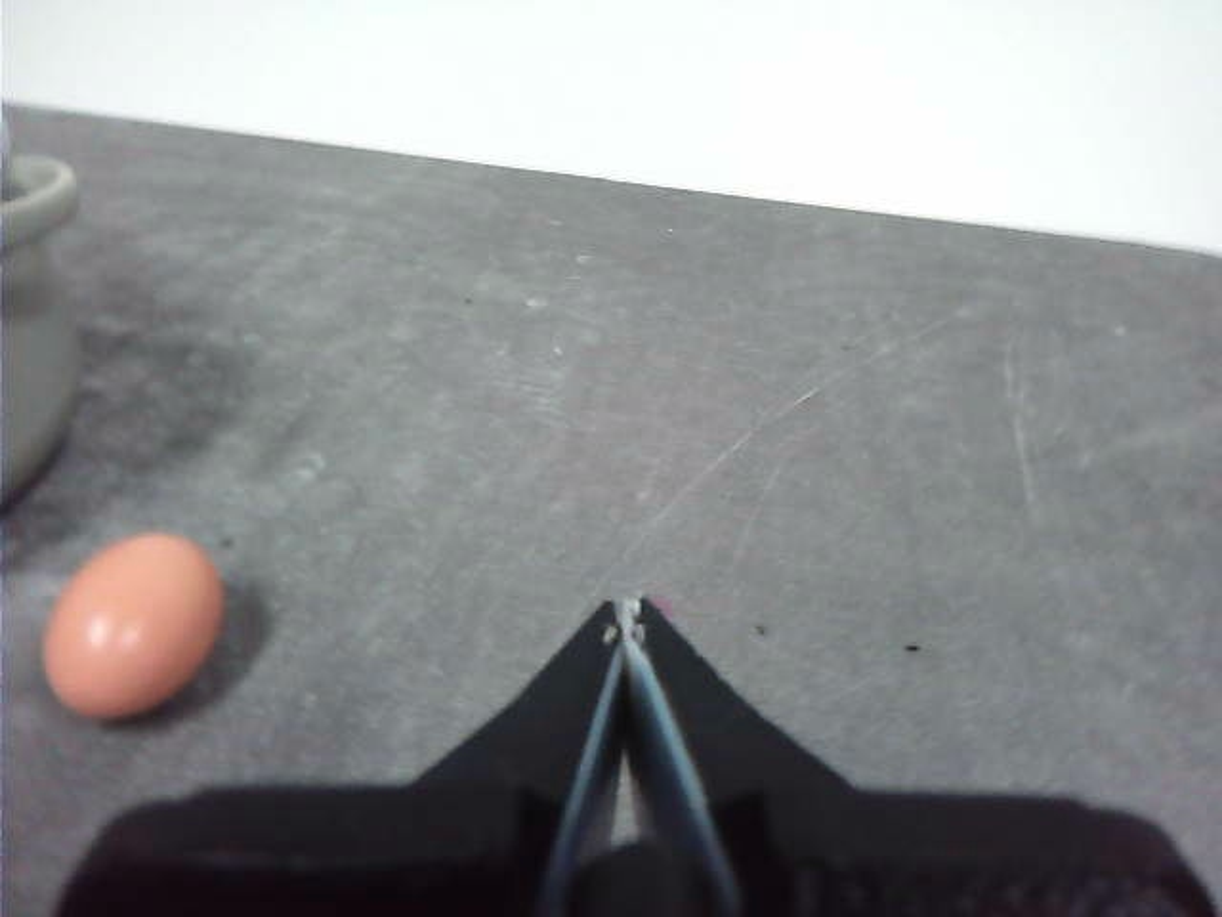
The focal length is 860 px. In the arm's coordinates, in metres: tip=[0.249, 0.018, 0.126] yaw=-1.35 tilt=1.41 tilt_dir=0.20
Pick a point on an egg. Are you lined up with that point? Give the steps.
Egg: pixel (132, 623)
Going straight down, the gripper lands: below the picture
Offset right in the picture ≈ -0.127 m
Offset up in the picture ≈ 0.080 m
Picture right, in the arm's axes = (cos(yaw), sin(yaw)) = (cos(-1.35), sin(-1.35)) = (0.219, -0.976)
Picture up, in the arm's axes = (-sin(yaw), cos(yaw)) = (0.976, 0.219)
Move = offset right × picture right + offset up × picture up = -0.127 × (0.219, -0.976) + 0.080 × (0.976, 0.219) = (0.050, 0.141) m
Goal = tip + move = (0.249, 0.018) + (0.050, 0.141) = (0.299, 0.159) m
Length of the move = √(0.050² + 0.141²) = 0.150 m
Lined up (within 0.02 m)? 0.150 ≥ 0.02, so no
